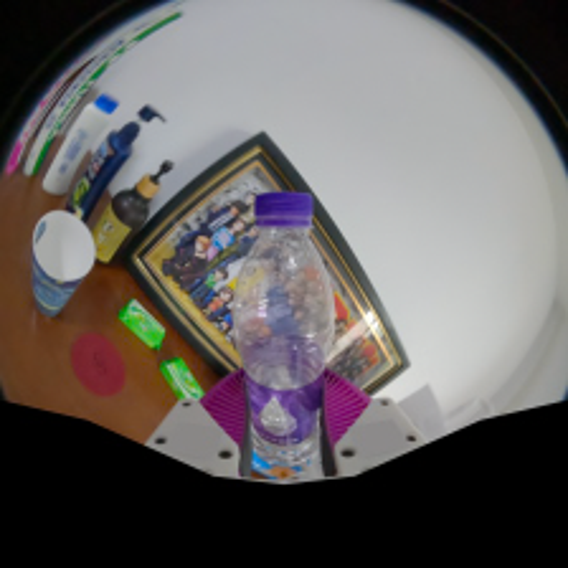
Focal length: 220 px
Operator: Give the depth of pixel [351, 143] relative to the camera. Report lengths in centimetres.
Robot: 36.8
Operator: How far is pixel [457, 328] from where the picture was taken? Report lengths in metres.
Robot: 0.528
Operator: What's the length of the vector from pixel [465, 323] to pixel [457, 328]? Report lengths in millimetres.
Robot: 40
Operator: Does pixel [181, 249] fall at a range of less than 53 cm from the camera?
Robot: Yes
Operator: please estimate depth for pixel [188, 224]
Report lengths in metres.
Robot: 0.342
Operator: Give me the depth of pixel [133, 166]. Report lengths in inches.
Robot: 13.8
